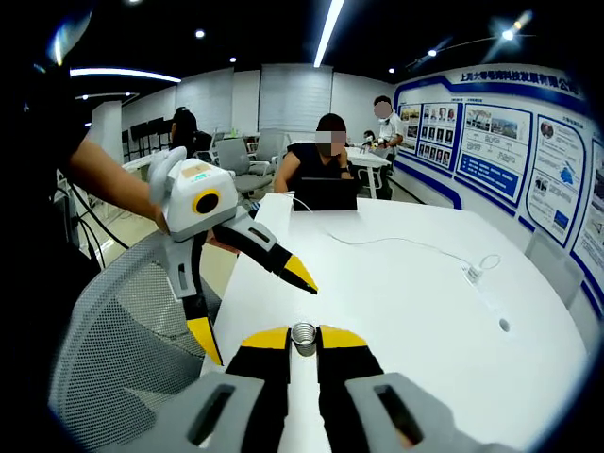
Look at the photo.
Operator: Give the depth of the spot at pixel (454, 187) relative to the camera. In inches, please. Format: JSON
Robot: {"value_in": 86.0}
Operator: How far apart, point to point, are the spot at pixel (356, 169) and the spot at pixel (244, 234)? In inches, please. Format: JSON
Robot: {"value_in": 88.7}
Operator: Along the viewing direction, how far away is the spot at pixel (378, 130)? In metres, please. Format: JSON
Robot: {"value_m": 4.042}
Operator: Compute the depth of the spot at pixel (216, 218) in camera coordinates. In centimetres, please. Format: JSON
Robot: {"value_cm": 18.4}
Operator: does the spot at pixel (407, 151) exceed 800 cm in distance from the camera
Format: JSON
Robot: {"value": false}
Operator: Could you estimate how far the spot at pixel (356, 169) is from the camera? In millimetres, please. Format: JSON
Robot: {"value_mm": 2215}
